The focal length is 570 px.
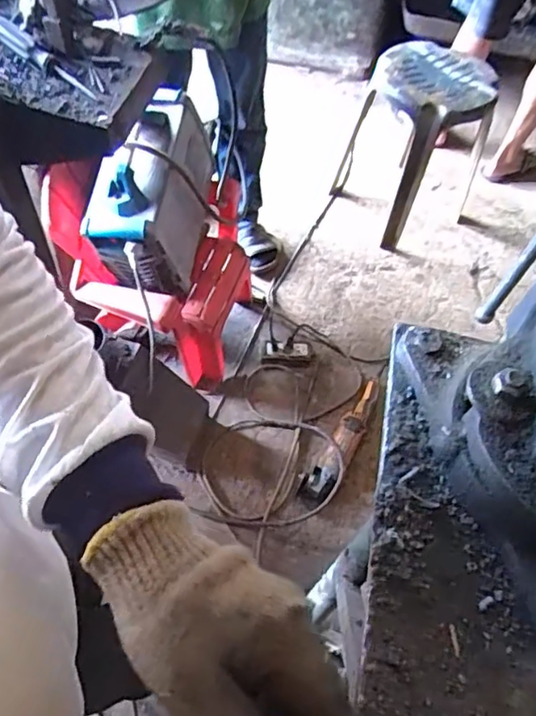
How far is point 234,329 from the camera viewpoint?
157.4 cm

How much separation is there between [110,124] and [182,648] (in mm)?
723

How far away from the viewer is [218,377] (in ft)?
4.81

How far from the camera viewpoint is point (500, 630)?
0.35 m

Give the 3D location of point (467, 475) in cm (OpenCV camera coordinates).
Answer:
(13.1, 7.8, 37.7)

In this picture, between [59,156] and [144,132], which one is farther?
[144,132]

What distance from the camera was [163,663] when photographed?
9.79 inches

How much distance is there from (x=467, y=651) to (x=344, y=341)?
4.156 ft

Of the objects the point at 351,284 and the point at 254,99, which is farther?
the point at 351,284

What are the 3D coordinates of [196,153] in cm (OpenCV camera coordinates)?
(-16.2, -45.5, 131.9)

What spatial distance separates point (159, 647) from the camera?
25.1cm

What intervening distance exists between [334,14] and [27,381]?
7.348ft

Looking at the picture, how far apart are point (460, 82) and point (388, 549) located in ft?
4.95

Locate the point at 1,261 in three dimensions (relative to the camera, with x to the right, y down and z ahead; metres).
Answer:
(-0.143, -0.051, 0.307)

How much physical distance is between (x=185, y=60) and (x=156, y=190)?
15.16 inches

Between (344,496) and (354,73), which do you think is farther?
(354,73)

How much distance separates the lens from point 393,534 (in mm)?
353

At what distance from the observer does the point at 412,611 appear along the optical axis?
0.34m

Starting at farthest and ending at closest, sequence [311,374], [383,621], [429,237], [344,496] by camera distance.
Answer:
[429,237], [311,374], [344,496], [383,621]

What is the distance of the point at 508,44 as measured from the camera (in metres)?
1.98

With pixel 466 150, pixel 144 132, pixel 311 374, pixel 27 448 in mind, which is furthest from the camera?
pixel 466 150

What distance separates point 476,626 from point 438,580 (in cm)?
3.5

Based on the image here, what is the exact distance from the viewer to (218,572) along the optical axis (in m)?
0.27
